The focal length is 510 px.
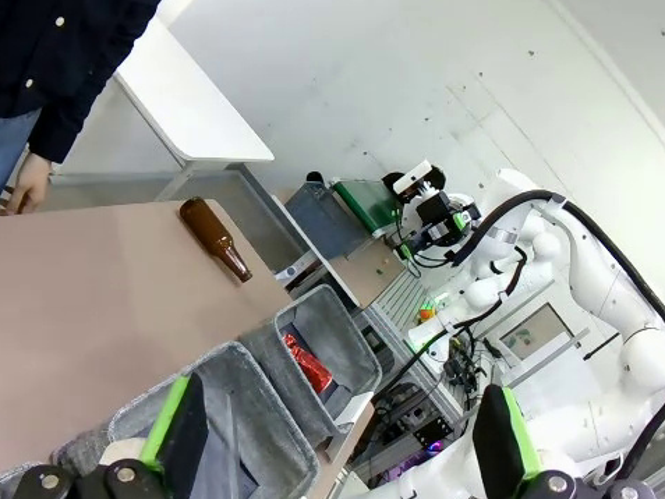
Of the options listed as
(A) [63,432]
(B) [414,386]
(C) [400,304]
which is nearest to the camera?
(A) [63,432]

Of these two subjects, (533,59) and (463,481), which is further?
(533,59)

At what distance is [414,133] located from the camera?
132.75 inches

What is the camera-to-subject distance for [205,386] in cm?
65.9

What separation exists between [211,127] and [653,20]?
7.879 feet

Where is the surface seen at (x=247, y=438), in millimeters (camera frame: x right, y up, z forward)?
(-117, -263, 666)

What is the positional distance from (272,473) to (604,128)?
321.0 cm

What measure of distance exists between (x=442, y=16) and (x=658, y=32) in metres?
1.47

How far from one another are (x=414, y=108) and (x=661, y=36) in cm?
170.6

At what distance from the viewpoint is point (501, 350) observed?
106.27 inches

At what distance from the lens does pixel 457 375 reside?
2.15m

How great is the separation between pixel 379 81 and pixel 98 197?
203.7 cm

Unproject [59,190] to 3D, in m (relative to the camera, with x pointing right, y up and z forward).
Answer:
(-1.240, 0.281, 2.067)

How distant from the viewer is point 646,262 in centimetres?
306.0

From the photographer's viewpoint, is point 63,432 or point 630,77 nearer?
point 63,432

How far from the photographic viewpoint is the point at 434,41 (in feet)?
10.53

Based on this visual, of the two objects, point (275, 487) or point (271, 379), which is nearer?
point (275, 487)

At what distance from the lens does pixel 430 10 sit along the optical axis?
3.17m

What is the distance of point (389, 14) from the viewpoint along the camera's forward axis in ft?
10.47

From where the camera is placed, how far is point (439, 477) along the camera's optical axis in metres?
0.86

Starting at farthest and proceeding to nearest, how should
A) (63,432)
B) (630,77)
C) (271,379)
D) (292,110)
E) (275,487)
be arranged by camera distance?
(292,110) → (630,77) → (271,379) → (275,487) → (63,432)

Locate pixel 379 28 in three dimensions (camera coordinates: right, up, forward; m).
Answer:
(0.338, 1.530, 3.276)

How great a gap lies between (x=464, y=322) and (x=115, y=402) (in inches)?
62.73
